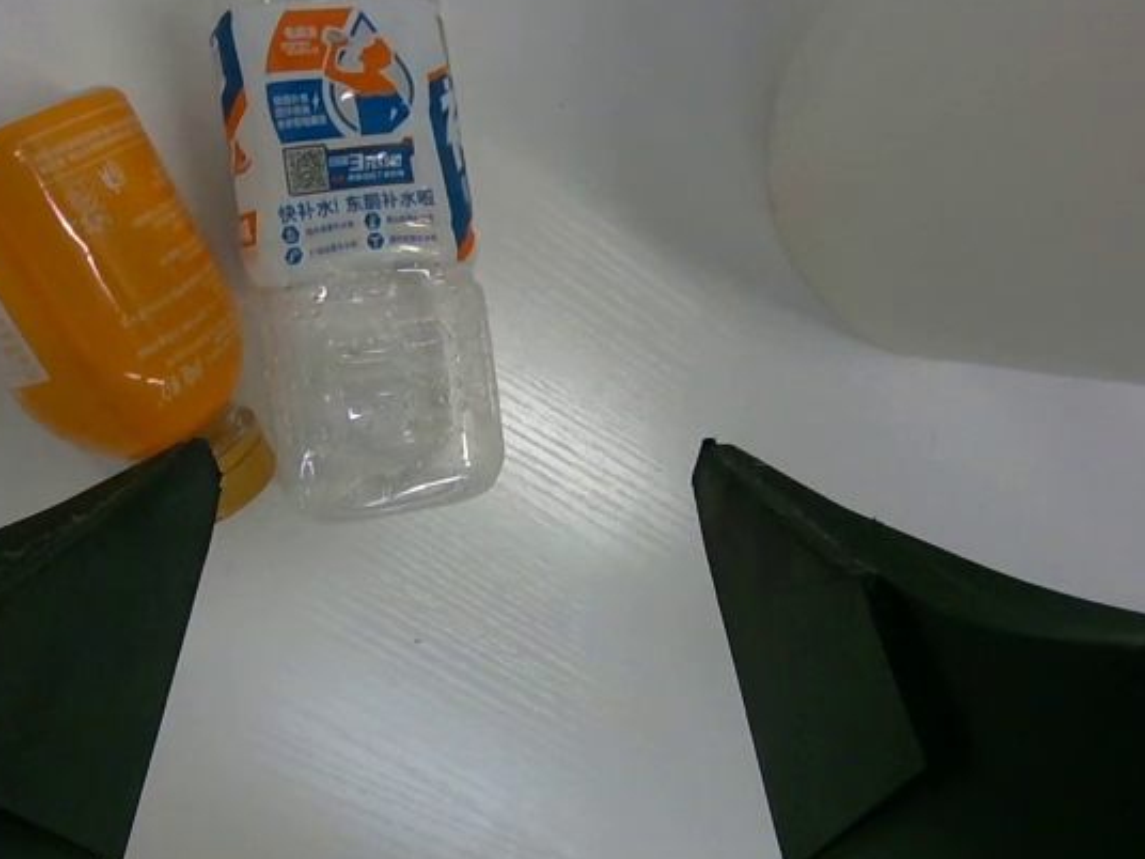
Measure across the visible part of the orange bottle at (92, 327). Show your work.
Actual size ≈ 5.7 cm
Edge pixels: (7, 375), (215, 260)
Apparent size = sqrt((215 - 7)^2 + (375 - 260)^2) = 238 px
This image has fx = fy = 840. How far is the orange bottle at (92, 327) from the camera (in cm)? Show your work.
Distance from the camera = focal length * actual size / apparent size = 840 * 5.7 / 238 = 20.1 cm
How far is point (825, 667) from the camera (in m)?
0.094
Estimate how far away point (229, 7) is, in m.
0.212
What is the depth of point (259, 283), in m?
0.219
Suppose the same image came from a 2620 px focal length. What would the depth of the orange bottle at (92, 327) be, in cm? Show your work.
Distance from the camera = focal length * actual size / apparent size = 2620 * 5.7 / 238 = 62.7 cm
